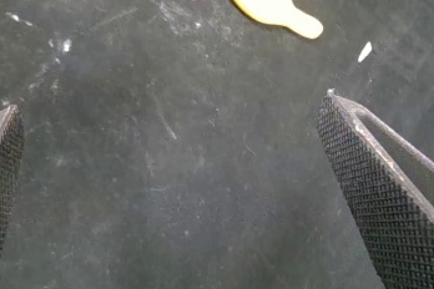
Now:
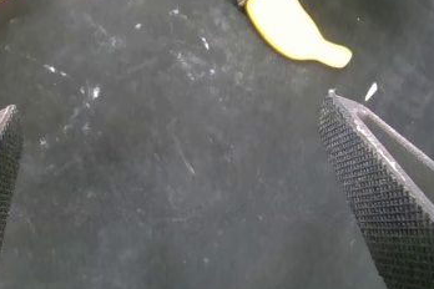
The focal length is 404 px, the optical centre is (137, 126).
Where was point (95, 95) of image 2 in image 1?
[66, 49]
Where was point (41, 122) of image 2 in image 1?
[3, 80]
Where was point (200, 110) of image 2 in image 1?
[183, 68]
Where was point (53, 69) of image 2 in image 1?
[16, 17]
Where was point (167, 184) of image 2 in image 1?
[146, 151]
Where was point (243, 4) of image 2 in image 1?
moved
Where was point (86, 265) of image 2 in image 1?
[56, 241]
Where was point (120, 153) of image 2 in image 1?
[94, 116]
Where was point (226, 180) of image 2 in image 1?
[210, 145]
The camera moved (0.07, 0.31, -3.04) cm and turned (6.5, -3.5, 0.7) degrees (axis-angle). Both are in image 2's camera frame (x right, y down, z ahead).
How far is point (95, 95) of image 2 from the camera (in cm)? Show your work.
Match in image 1: (66, 49)
Lens distortion: small
With the camera's turn undone = (66, 49) rotated by (-6.5, 3.5, -0.7) degrees = (91, 97)
Shift in x = 91 - 95 = -4 px, too small to triangulate
Depth: about 29.0 cm
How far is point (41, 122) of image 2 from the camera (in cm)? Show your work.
Match in image 1: (3, 80)
Lens distortion: small
With the camera's turn undone = (3, 80) rotated by (-6.5, 3.5, -0.7) degrees = (30, 128)
Shift in x = 30 - 41 = -11 px
Pixels from centre = 30 - 137 = -107 px
Depth = (focal length * move right - pixels from centre * move ahead) / shift = (404 * 0.07 - (-107) * (-3.04)) / (-11) = (28.28 - 325.28) / (-11) = -297 / (-11) = 27.0 cm
